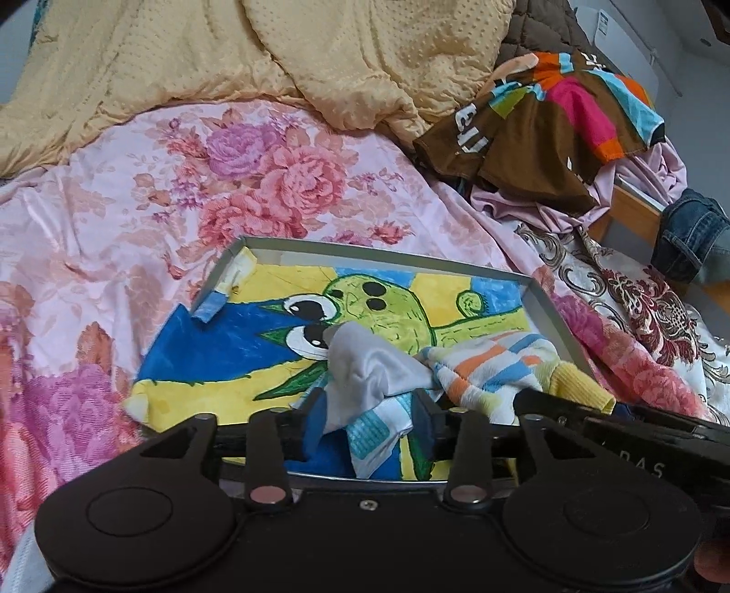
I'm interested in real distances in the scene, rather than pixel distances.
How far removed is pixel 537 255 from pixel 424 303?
199 millimetres

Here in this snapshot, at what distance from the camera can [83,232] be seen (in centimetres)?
28.6

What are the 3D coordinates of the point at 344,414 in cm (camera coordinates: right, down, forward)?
(-1.5, 5.8, 19.2)

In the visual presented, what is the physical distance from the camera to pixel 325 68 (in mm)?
522

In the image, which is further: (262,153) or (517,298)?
(262,153)

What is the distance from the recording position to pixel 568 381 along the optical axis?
17.0 cm

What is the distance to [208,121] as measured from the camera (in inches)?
17.65

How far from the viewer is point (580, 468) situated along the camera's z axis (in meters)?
0.06

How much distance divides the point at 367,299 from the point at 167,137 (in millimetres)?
410

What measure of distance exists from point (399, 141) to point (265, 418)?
0.60 meters

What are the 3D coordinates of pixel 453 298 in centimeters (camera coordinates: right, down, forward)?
(9.3, -1.8, 37.2)

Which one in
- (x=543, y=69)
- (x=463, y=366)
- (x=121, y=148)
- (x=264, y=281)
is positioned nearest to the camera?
(x=463, y=366)

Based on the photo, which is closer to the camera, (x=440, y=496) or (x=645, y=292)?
(x=440, y=496)

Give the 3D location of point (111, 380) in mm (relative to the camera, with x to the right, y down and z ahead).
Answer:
(-181, 46, 186)

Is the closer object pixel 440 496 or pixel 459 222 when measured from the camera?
pixel 440 496

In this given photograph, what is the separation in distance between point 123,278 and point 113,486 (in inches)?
10.11

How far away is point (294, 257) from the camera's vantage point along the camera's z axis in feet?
1.21

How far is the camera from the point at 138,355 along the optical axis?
0.21 metres

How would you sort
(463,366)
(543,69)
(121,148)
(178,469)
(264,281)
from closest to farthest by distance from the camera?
(178,469), (463,366), (264,281), (121,148), (543,69)

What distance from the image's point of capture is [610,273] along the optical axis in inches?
14.74

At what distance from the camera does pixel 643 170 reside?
1.387ft

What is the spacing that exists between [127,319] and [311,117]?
0.48 meters

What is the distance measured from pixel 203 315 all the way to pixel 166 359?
0.06m
